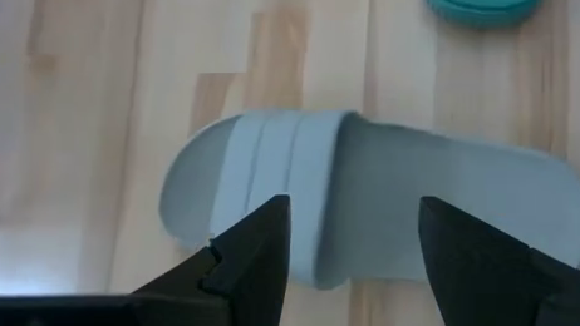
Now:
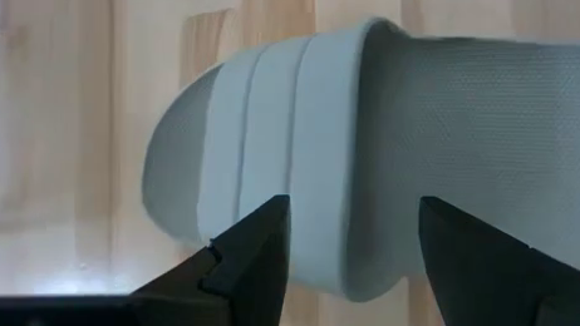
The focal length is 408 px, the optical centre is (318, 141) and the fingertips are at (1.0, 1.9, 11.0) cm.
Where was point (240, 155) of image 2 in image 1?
[249, 188]
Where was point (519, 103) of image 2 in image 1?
[430, 172]
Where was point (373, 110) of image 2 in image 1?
[342, 168]
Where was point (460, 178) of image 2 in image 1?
[390, 216]
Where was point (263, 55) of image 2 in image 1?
[271, 119]
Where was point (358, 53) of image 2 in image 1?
[336, 130]
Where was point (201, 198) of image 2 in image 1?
[215, 216]
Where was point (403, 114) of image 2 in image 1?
[358, 171]
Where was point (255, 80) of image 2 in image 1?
[264, 136]
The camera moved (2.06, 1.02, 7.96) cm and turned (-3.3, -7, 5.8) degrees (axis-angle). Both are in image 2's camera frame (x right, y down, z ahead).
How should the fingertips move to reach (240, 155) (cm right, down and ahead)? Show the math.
Same point in image 1: (249, 188)
Lens distortion: small
Corrected for the turn = (249, 188) rotated by (3.3, 7, -5.8) degrees = (303, 168)
Shift in x = 303 - 240 = 63 px
Pixels from centre = 303 - 318 = -15 px
Depth = (focal length * move right - pixels from centre * move ahead) / shift = (408 * 2.06 - (-15) * 7.96) / 63 = (840.48 - (-119.4)) / 63 = 959.88 / 63 = 15.2 cm
Right of the camera = (x - centre x) * depth / focal length = (240 - 318) * 15.2 / 408 = -2.9 cm
Down from the camera = (y - centre y) * depth / focal length = (155 - 141) * 15.2 / 408 = 0.5 cm
From the fingertips = (right, down, depth) - fingertips = (-2.9, 0.5, 15.2) - (1.0, 1.9, 11.0) = (-3.9, -1.4, 4.2) cm
Would the fingertips close on that exact spot? no
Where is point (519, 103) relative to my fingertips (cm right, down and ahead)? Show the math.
Same point in image 1: (430, 172)
Lens distortion: small
Corrected for the turn = (430, 172) rotated by (3.3, 7, -5.8) degrees = (487, 135)
Shift in x = 487 - 519 = -32 px
Pixels from centre = 487 - 318 = 169 px
Depth = (focal length * move right - pixels from centre * move ahead) / shift = (408 * 2.06 - 169 * 7.96) / (-32) = (840.48 - 1345.24) / (-32) = -504.76 / (-32) = 15.8 cm
Right of the camera = (x - centre x) * depth / focal length = (519 - 318) * 15.8 / 408 = 7.8 cm
Down from the camera = (y - centre y) * depth / focal length = (103 - 141) * 15.8 / 408 = -1.5 cm
From the fingertips = (right, down, depth) - fingertips = (7.8, -1.5, 15.8) - (1.0, 1.9, 11.0) = (6.8, -3.4, 4.8) cm
Would the fingertips close on that exact spot? no
